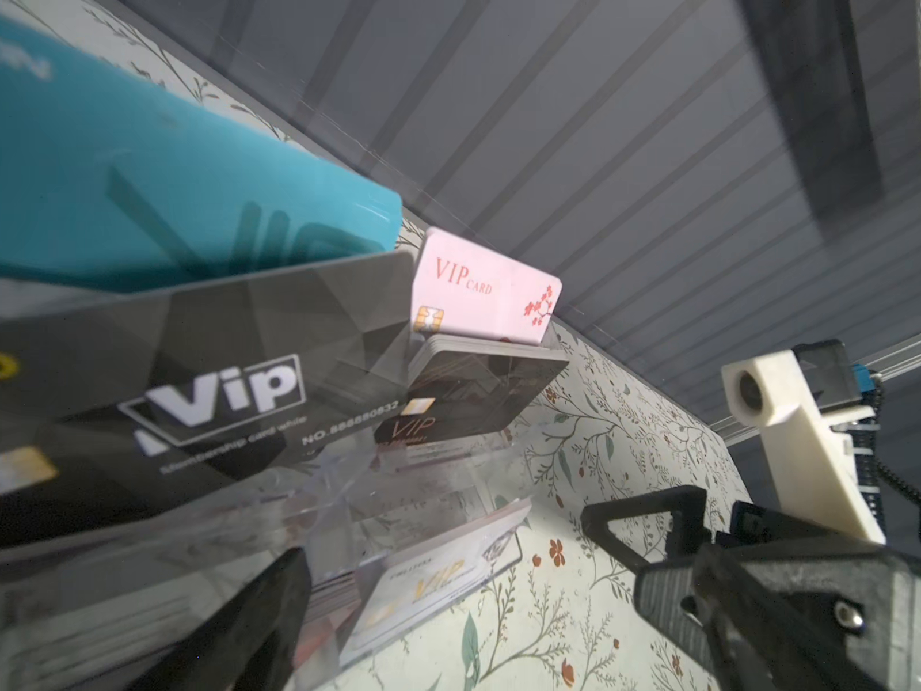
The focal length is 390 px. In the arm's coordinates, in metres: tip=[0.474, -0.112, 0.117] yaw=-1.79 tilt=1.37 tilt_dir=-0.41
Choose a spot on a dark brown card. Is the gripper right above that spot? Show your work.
Dark brown card: pixel (472, 389)
Where the gripper would land: (342, 637)
Offset right in the picture ≈ 0.000 m
Offset up in the picture ≈ 0.061 m
Picture right, in the arm's axes = (cos(yaw), sin(yaw)) = (cos(-1.79), sin(-1.79)) = (-0.217, -0.976)
Picture up, in the arm's axes = (-sin(yaw), cos(yaw)) = (0.976, -0.217)
Move = offset right * picture right + offset up * picture up = 0.000 * (-0.217, -0.976) + 0.061 * (0.976, -0.217) = (0.060, -0.013) m
Goal = tip + move = (0.474, -0.112) + (0.060, -0.013) = (0.534, -0.125) m
Distance to move = sqrt(0.060^2 + (-0.013)^2) = 0.061 m
Lined up (within 0.02 m)? 0.061 >= 0.02, so no
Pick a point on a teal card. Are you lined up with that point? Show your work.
Teal card: pixel (126, 179)
Where the gripper would land: (342, 637)
Offset right in the picture ≈ -0.097 m
Offset up in the picture ≈ 0.030 m
Picture right, in the arm's axes = (cos(yaw), sin(yaw)) = (cos(-1.79), sin(-1.79)) = (-0.217, -0.976)
Picture up, in the arm's axes = (-sin(yaw), cos(yaw)) = (0.976, -0.217)
Move = offset right * picture right + offset up * picture up = -0.097 * (-0.217, -0.976) + 0.030 * (0.976, -0.217) = (0.050, 0.088) m
Goal = tip + move = (0.474, -0.112) + (0.050, 0.088) = (0.524, -0.024) m
Distance to move = sqrt(0.050^2 + 0.088^2) = 0.101 m
Lined up (within 0.02 m)? 0.101 >= 0.02, so no
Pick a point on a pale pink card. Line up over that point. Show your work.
Pale pink card: pixel (486, 292)
Where the gripper would land: (342, 637)
Offset right in the picture ≈ -0.013 m (as if seen from straight overhead; perspective puts the point's pixel right of the landing spot)
Offset up in the picture ≈ 0.088 m
Picture right, in the arm's axes = (cos(yaw), sin(yaw)) = (cos(-1.79), sin(-1.79)) = (-0.217, -0.976)
Picture up, in the arm's axes = (-sin(yaw), cos(yaw)) = (0.976, -0.217)
Move = offset right * picture right + offset up * picture up = -0.013 * (-0.217, -0.976) + 0.088 * (0.976, -0.217) = (0.089, -0.006) m
Goal = tip + move = (0.474, -0.112) + (0.089, -0.006) = (0.563, -0.118) m
Distance to move = sqrt(0.089^2 + (-0.006)^2) = 0.089 m
Lined up before moving (within 0.02 m)? 0.089 >= 0.02, so no
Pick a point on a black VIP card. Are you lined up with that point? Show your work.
Black VIP card: pixel (186, 370)
Where the gripper would land: (342, 637)
Offset right in the picture ≈ -0.075 m
Offset up in the picture ≈ 0.014 m
Picture right, in the arm's axes = (cos(yaw), sin(yaw)) = (cos(-1.79), sin(-1.79)) = (-0.217, -0.976)
Picture up, in the arm's axes = (-sin(yaw), cos(yaw)) = (0.976, -0.217)
Move = offset right * picture right + offset up * picture up = -0.075 * (-0.217, -0.976) + 0.014 * (0.976, -0.217) = (0.030, 0.070) m
Goal = tip + move = (0.474, -0.112) + (0.030, 0.070) = (0.504, -0.042) m
Distance to move = sqrt(0.030^2 + 0.070^2) = 0.076 m
Lined up (within 0.02 m)? 0.076 >= 0.02, so no
